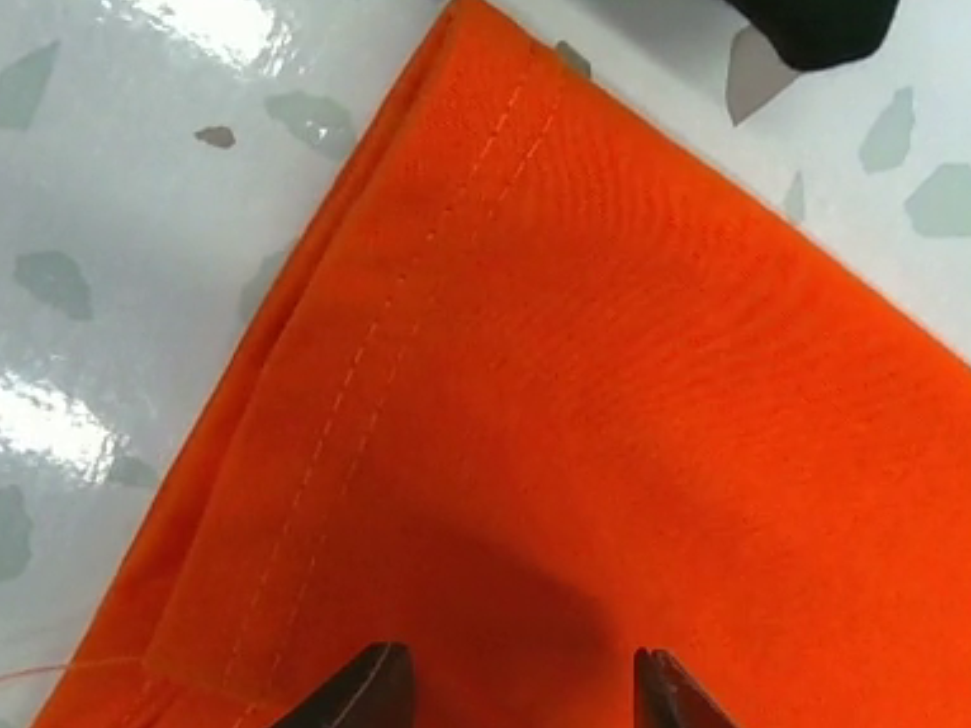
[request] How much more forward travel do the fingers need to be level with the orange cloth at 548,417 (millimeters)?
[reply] Looks like 34mm.
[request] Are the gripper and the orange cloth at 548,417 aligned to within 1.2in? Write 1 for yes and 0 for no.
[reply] 1
